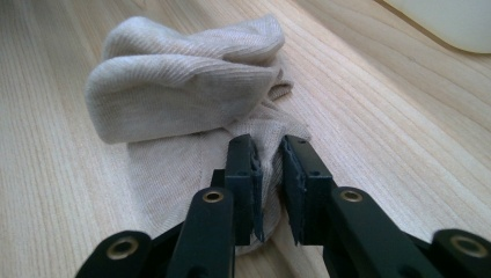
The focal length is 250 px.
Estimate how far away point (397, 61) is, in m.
0.14
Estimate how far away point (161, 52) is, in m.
0.08
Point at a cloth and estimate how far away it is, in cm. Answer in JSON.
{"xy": [183, 89], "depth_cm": 8.5}
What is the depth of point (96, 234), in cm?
10.6
